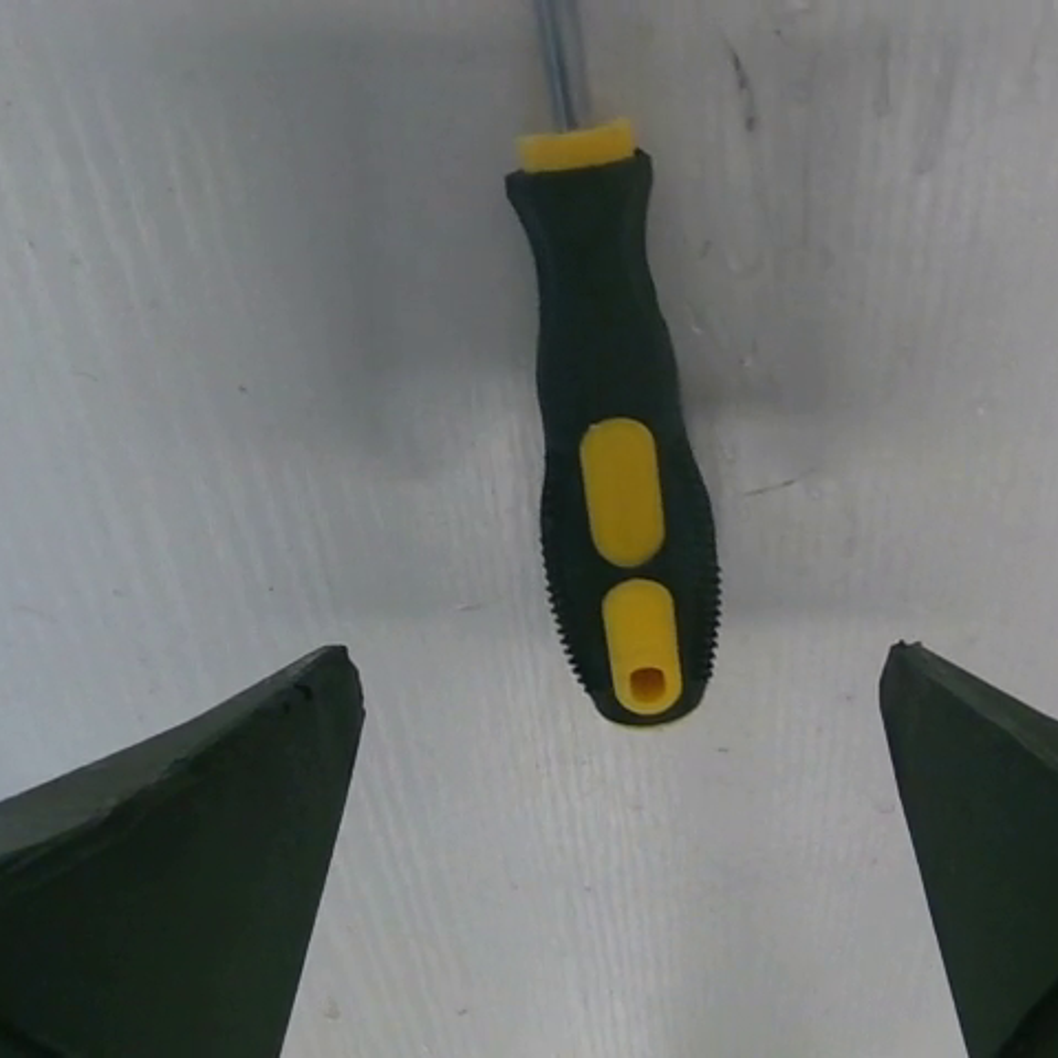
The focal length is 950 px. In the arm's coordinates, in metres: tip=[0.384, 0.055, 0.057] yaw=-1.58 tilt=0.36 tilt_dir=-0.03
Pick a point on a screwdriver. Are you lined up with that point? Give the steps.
Screwdriver: pixel (618, 508)
Where the gripper would land: (623, 604)
Offset right in the picture ≈ 0.000 m
Offset up in the picture ≈ 0.019 m
Picture right, in the arm's axes = (cos(yaw), sin(yaw)) = (cos(-1.58), sin(-1.58)) = (-0.009, -1.000)
Picture up, in the arm's axes = (-sin(yaw), cos(yaw)) = (1.000, -0.009)
Move = offset right × picture right + offset up × picture up = 0.000 × (-0.009, -1.000) + 0.019 × (1.000, -0.009) = (0.019, 0.000) m
Goal = tip + move = (0.384, 0.055) + (0.019, 0.000) = (0.403, 0.055) m
Distance to move = √(0.019² + 0.000²) = 0.019 m
Lined up (within 0.02 m)? 0.019 < 0.02, so yes
